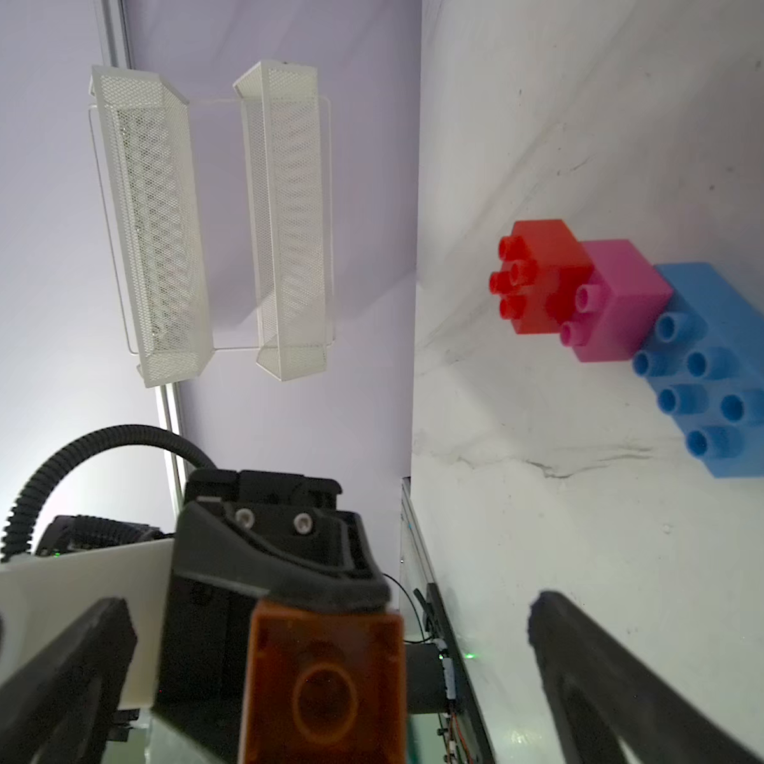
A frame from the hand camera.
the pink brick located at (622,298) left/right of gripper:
Right
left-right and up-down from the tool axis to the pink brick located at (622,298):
3.8 inches right, then 1.8 inches up
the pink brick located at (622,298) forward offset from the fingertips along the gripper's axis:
3.0 inches
